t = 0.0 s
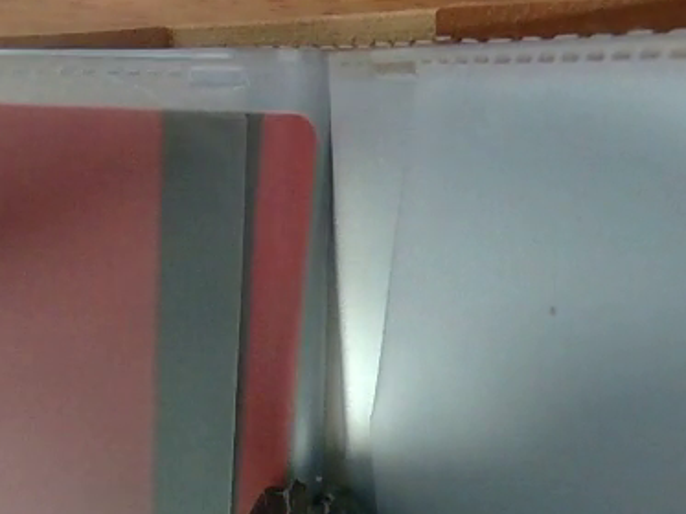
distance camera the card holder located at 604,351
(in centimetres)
6.7
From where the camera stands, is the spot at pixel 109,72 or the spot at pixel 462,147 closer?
spot at pixel 462,147
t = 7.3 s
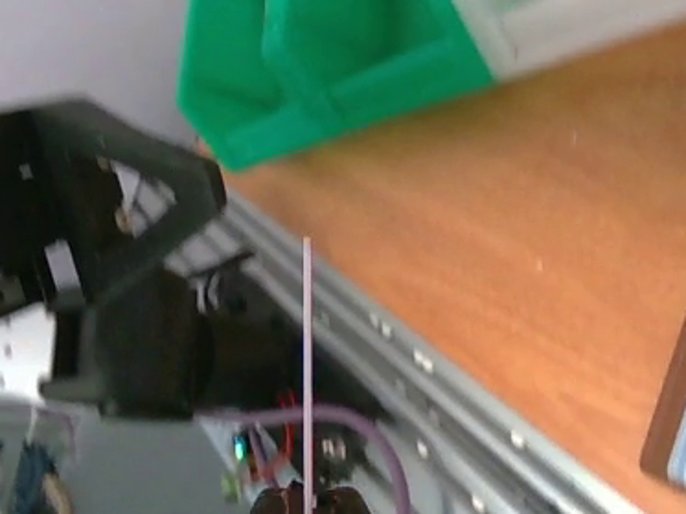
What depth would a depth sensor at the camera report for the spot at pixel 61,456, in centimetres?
75.3
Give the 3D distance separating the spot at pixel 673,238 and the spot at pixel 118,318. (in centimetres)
26.9
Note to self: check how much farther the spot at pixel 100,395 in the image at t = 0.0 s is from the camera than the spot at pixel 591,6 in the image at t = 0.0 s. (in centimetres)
3.5
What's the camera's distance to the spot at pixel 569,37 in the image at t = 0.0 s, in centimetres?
6.9
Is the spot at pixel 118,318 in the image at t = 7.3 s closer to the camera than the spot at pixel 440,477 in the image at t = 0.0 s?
Nope
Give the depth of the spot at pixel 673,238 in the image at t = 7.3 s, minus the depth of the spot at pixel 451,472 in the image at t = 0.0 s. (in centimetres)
22.1
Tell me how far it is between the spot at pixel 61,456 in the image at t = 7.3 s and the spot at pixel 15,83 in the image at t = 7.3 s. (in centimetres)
39.2
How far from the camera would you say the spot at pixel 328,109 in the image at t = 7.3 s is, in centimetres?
42.1
